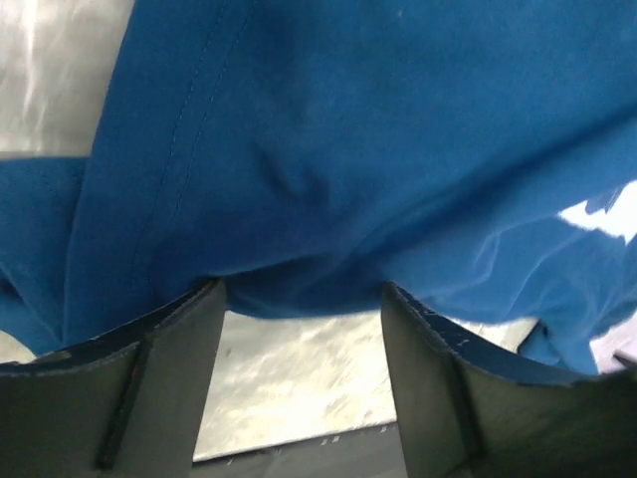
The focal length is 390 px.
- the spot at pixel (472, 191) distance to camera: 18cm
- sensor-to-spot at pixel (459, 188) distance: 18cm
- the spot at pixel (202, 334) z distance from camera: 12cm
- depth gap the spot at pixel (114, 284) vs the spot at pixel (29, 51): 4cm
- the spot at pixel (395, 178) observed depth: 15cm
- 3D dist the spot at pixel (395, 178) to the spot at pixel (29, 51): 12cm
